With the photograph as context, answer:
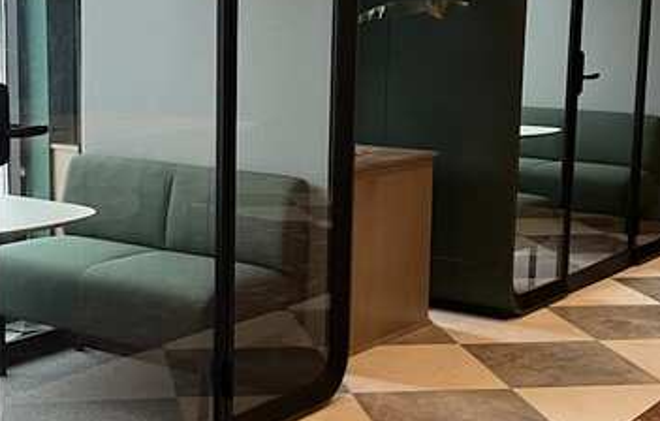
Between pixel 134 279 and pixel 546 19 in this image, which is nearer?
pixel 134 279

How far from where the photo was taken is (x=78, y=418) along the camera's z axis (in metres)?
3.43

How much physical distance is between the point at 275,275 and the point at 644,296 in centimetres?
285

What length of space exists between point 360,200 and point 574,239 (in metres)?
1.76

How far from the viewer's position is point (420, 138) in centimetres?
578

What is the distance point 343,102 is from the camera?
424cm

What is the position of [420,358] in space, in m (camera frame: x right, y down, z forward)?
(0.38, 0.62, 5.09)

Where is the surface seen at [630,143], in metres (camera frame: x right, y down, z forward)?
(1.68, -0.37, 6.84)

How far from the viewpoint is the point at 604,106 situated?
656 cm

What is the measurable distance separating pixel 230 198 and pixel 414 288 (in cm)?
180

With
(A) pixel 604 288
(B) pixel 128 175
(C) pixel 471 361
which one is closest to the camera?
(B) pixel 128 175

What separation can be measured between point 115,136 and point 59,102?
261 mm

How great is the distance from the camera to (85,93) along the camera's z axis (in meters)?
3.30

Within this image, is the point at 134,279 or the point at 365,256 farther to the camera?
the point at 365,256

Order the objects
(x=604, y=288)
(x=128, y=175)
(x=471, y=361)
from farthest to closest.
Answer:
(x=604, y=288) → (x=471, y=361) → (x=128, y=175)

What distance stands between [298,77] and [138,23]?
0.77 metres

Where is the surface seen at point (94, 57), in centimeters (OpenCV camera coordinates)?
(-65, -42, 331)

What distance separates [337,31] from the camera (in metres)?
4.19

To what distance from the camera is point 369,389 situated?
466 centimetres

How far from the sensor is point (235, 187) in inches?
152

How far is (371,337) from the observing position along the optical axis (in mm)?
5229

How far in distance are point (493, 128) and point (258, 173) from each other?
75.0 inches
